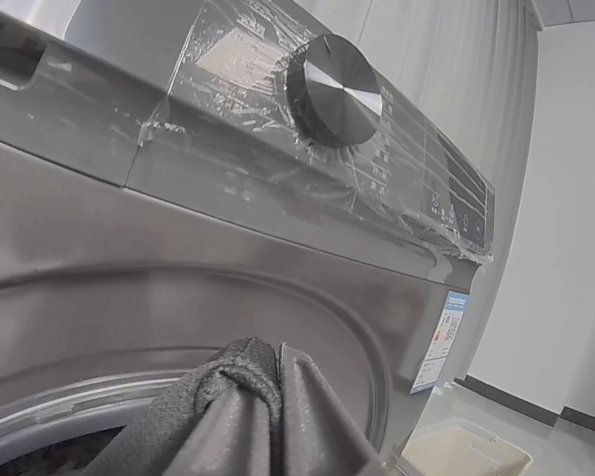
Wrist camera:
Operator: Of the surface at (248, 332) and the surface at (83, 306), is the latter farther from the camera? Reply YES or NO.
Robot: NO
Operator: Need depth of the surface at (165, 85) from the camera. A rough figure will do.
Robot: Approximately 11 cm.
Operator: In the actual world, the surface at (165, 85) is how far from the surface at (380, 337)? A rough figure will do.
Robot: About 23 cm.
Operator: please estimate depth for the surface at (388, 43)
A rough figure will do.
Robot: The camera is 99 cm from the surface at (388, 43).
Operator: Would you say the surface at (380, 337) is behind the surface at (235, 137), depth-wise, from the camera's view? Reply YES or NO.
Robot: YES
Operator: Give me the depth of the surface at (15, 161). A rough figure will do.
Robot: 9 cm from the camera.
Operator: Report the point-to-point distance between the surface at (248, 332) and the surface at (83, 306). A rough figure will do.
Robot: Roughly 9 cm.
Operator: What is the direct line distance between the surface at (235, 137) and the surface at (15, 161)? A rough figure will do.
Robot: About 9 cm.
